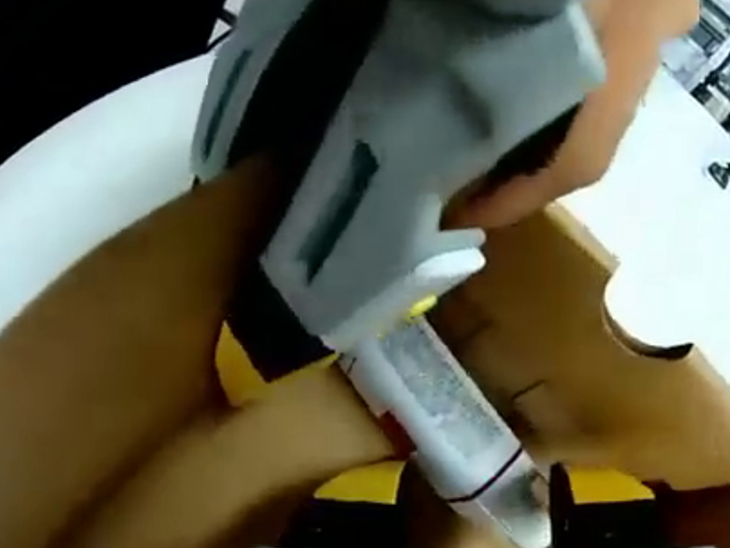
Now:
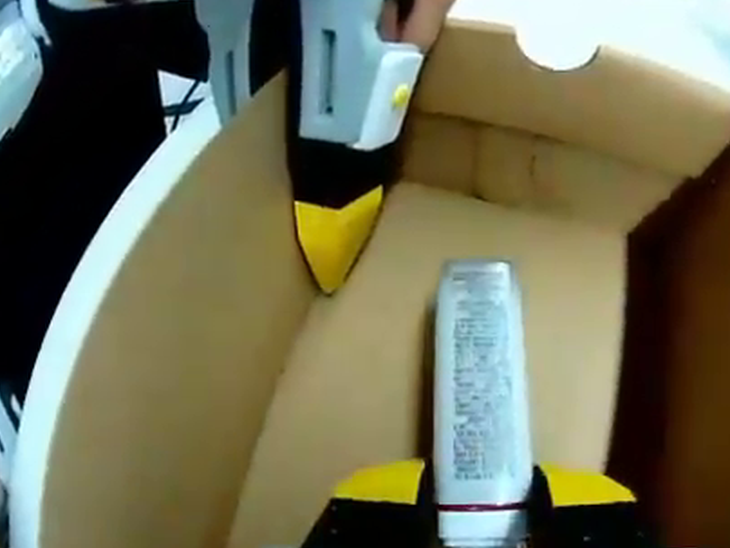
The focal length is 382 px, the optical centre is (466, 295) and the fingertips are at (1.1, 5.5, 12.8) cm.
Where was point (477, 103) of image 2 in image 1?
[504, 306]
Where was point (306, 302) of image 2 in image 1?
[201, 402]
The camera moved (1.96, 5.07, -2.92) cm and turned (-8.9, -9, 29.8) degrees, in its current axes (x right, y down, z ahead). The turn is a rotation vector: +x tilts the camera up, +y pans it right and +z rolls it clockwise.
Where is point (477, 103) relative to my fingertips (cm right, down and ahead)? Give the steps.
Match in image 1: (504, 306)
Lens distortion: too large to triangulate
Depth ≈ 13.3 cm
Right of the camera ≈ 0.5 cm
Down from the camera ≈ -7.3 cm
From the fingertips = (right, down, depth) - fingertips = (0.5, -7.3, 13.3) - (1.1, 5.5, 12.8) = (-0.6, -12.8, 0.5) cm
Is that point where the fingertips would close? no
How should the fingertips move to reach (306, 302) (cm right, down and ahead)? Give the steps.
Match in image 1: (201, 402)
Lens distortion: too large to triangulate
Depth ≈ 14.7 cm
Right of the camera ≈ -6.6 cm
Down from the camera ≈ 0.3 cm
From the fingertips = (right, down, depth) - fingertips = (-6.6, 0.3, 14.7) - (1.1, 5.5, 12.8) = (-7.7, -5.2, 1.9) cm
Is that point where the fingertips would close? no
